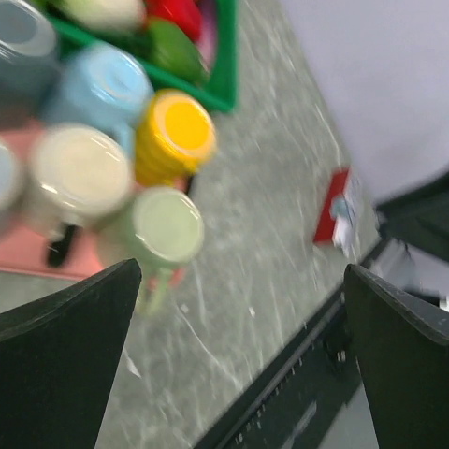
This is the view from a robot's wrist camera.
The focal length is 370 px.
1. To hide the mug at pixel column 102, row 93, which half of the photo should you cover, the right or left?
left
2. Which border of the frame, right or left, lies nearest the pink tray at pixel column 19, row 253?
left
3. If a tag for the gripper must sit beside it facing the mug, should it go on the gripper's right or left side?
left
